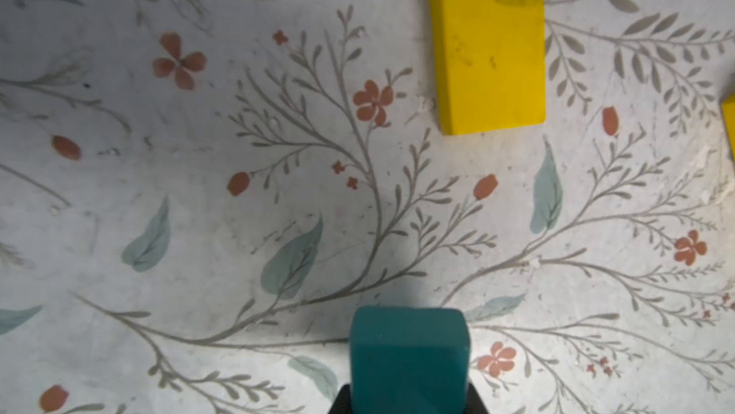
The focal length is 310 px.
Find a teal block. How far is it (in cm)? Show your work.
Position in the image: (410, 346)
Endpoints: (351, 404), (465, 404)
Size in pixels = 465 - 351 = 114 px
Actual size ≈ 2.8 cm
Depth = focal length * actual size / size in pixels = 310 * 2.8 / 114 = 7.6 cm
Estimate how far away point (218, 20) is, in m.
0.089
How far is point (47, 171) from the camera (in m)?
0.093
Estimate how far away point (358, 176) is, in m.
0.103
